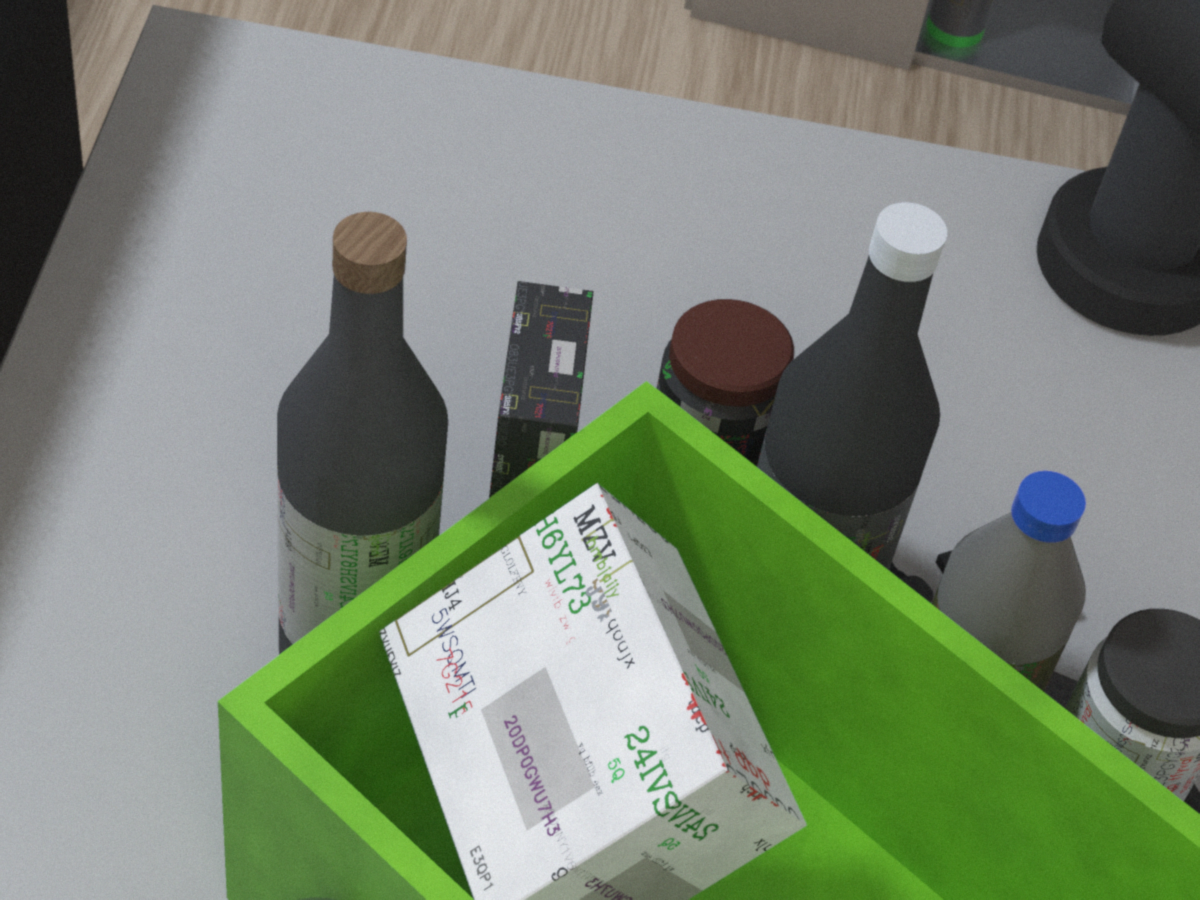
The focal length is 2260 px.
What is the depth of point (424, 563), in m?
0.978
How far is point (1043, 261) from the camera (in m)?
1.364
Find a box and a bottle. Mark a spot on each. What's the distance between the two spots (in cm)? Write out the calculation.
Box: at (587, 718), depth ≈ 88.9 cm
Bottle: at (356, 439), depth ≈ 97.1 cm
Difference across the image ≈ 14.8 cm
Depth difference = 97.1 - 88.9 = 8.2 cm
Distance = √(difference across the image² + depth difference²) = √(14.8² + 8.2²) = 16.9 cm
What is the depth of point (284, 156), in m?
1.367
